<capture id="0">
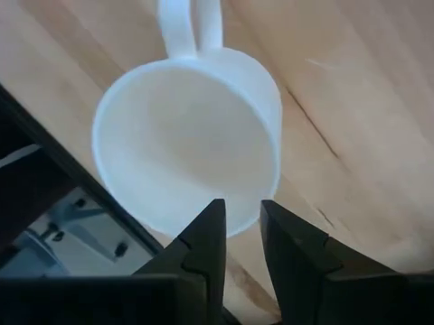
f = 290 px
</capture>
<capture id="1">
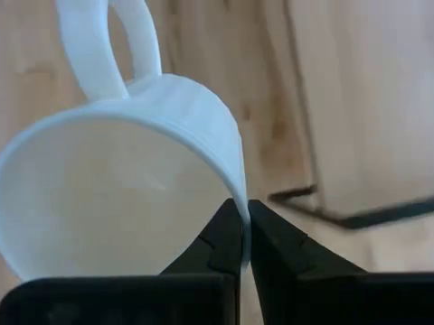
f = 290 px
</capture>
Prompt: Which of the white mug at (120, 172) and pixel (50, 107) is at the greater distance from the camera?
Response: Pixel (50, 107)

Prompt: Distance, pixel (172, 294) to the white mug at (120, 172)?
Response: 4.5 inches

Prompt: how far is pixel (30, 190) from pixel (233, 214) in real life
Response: 3.1 inches

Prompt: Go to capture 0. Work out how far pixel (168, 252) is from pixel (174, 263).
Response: 0.2 inches

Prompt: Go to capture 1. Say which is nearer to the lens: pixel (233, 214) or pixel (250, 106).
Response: Pixel (233, 214)

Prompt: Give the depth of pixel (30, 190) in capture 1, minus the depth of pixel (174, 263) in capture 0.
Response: 2.0 inches

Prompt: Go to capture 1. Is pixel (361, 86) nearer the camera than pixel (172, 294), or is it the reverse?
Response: Pixel (172, 294)

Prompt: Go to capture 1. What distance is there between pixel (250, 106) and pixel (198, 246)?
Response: 12.6 inches

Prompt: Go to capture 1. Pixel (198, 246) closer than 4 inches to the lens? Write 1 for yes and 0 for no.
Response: 1

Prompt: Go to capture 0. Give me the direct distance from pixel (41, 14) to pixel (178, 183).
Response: 6.4 inches

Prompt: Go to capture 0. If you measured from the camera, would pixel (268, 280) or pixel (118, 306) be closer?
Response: Pixel (118, 306)

